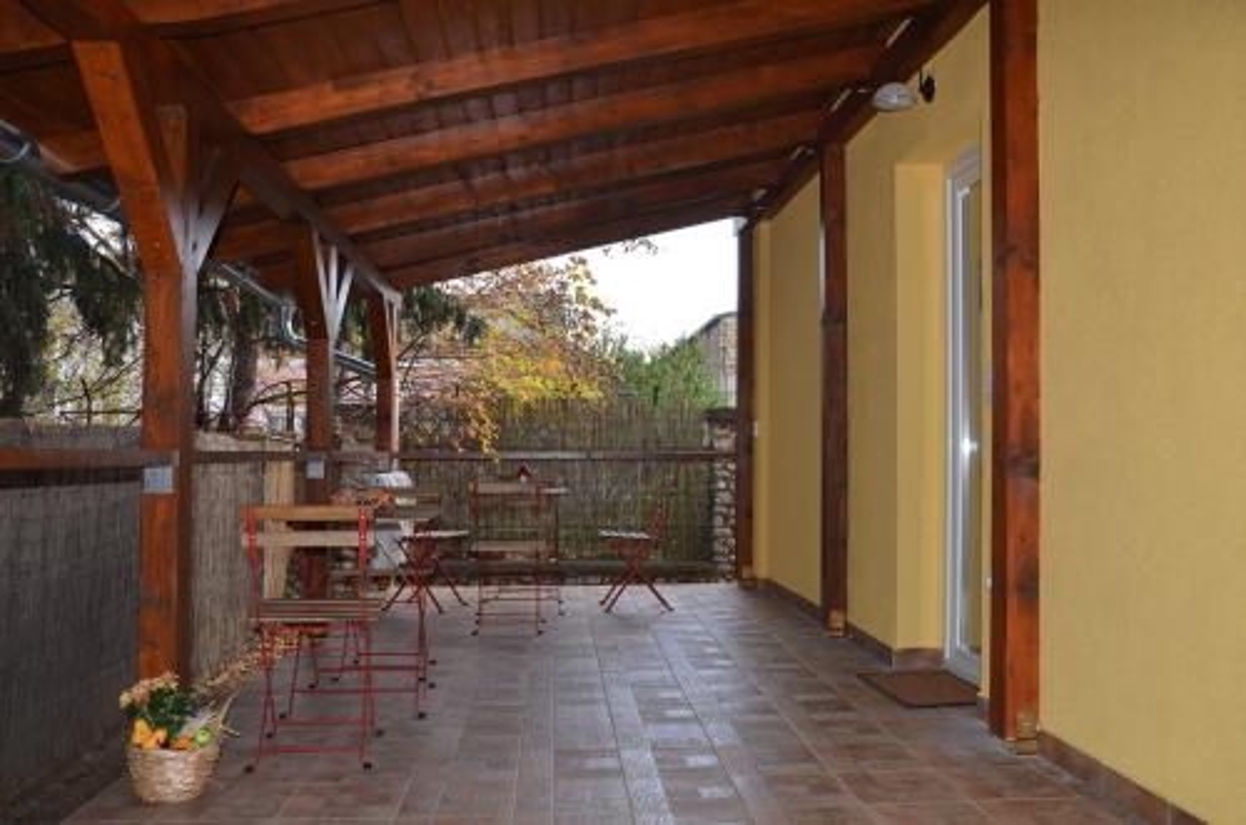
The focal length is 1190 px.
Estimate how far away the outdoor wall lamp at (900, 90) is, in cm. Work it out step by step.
Endpoints: (871, 102), (937, 84)
Real size ≈ 29.2 cm
Apparent size = √((937 - 871)² + (102 - 84)²) = 68 px
Depth = focal length × real size / apparent size = 1190 × 29.2 / 68 = 511.0 cm
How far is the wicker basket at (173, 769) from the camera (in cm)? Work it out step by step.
Endpoints: (128, 769), (216, 764)
Real size ≈ 25.9 cm
Apparent size = √((216 - 128)² + (769 - 764)²) = 88 px
Depth = focal length × real size / apparent size = 1190 × 25.9 / 88 = 350.2 cm
